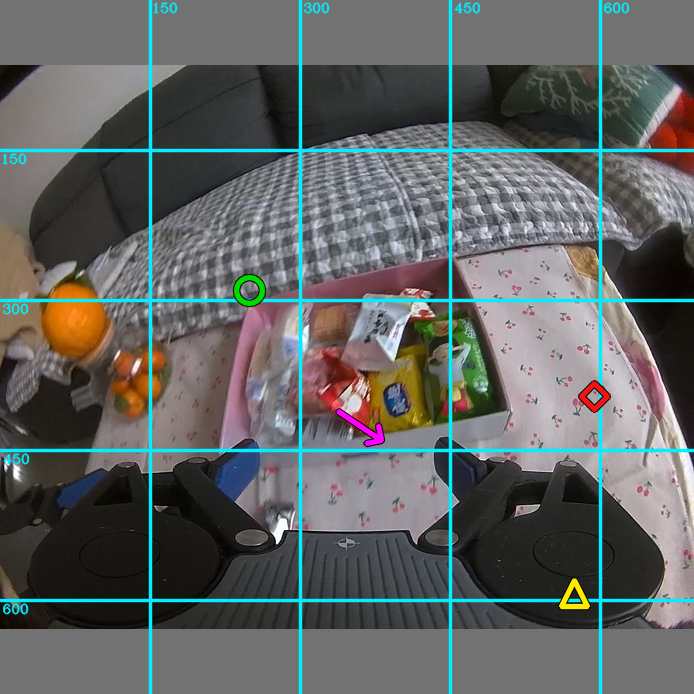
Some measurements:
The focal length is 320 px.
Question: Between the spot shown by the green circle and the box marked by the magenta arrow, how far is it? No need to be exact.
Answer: About 274 mm.

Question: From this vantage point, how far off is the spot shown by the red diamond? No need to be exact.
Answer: About 236 mm.

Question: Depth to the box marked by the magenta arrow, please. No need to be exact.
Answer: About 242 mm.

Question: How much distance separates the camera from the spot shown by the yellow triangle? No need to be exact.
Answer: About 33 mm.

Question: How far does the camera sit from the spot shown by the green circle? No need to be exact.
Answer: About 406 mm.

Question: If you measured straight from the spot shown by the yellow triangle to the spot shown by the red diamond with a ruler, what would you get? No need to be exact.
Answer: About 278 mm.

